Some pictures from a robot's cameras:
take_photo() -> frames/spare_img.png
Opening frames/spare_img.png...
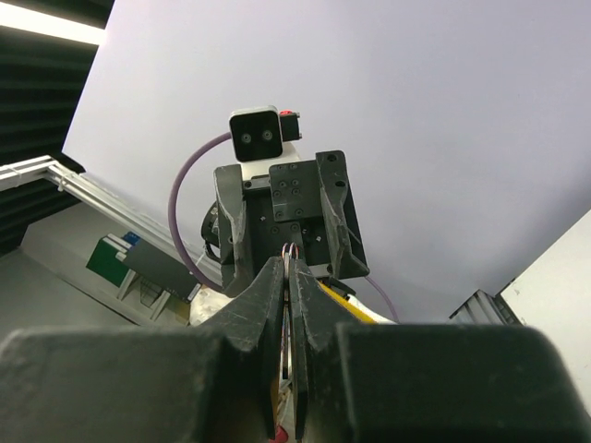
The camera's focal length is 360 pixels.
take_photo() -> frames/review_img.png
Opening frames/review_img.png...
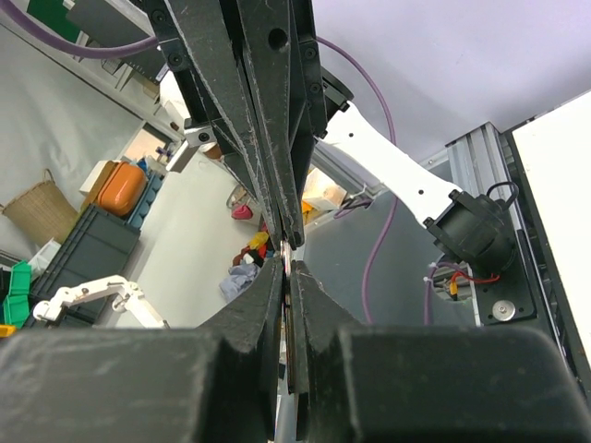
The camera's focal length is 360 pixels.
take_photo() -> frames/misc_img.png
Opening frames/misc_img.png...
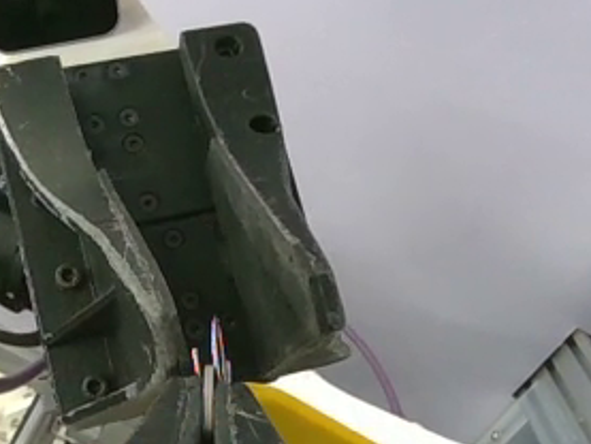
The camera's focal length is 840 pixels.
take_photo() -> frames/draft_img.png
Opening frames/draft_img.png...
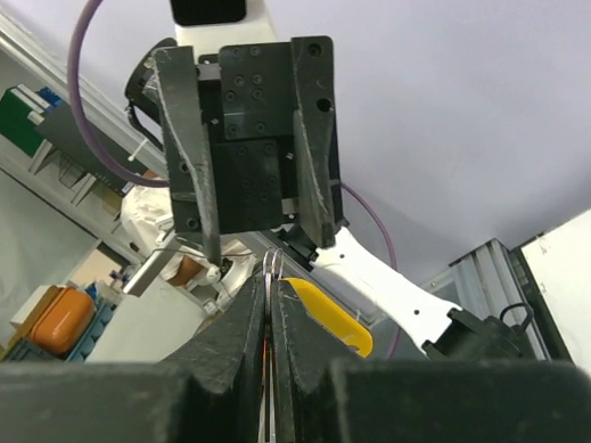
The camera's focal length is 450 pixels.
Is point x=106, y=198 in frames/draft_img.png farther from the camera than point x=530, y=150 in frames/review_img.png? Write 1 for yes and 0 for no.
1

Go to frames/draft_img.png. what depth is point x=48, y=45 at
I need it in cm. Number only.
66.9

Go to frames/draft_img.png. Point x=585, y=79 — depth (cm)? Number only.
61.3

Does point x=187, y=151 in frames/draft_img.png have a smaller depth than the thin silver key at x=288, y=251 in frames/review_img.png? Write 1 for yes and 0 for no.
0

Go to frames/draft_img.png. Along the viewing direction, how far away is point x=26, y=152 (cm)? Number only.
267.5

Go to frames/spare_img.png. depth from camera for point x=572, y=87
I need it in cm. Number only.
61.3

